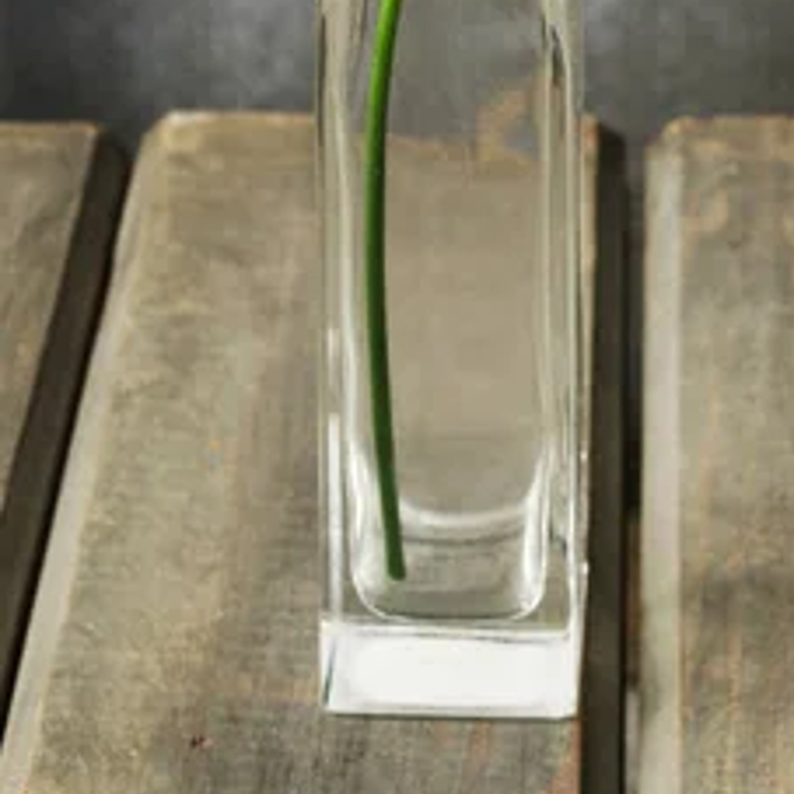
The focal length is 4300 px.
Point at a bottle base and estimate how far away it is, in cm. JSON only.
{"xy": [449, 669], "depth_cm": 84.5}
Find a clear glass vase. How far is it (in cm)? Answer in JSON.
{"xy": [456, 222], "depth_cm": 83.2}
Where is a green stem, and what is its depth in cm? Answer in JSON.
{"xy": [393, 19], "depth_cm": 79.7}
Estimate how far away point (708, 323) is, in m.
0.958
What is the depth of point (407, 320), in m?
0.840
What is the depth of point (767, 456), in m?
0.914
